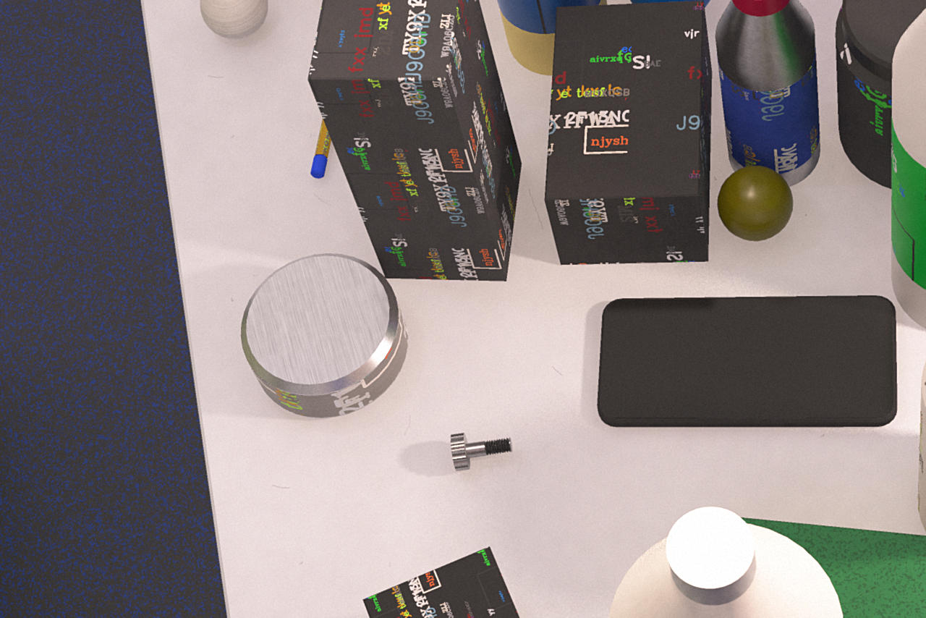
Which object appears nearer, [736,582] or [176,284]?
[736,582]

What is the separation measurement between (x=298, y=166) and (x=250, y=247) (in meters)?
0.057

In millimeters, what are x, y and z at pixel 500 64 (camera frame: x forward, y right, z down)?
(1252, 22, -140)

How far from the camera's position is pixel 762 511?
3.578 ft

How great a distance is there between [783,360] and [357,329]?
0.723 feet

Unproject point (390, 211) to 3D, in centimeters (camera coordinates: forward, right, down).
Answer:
(113.0, -3.8, -5.0)

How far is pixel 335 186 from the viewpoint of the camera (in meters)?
1.230

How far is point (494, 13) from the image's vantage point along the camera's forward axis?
1.271 meters

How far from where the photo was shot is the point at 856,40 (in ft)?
3.559

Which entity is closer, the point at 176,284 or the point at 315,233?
the point at 315,233

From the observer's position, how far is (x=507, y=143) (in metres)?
1.172

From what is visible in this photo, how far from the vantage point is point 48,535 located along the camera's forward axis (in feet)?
6.265

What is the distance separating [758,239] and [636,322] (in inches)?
3.06

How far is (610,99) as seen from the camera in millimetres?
1146

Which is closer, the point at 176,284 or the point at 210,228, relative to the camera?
the point at 210,228

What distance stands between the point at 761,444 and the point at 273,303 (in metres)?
0.266

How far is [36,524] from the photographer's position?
6.290 ft

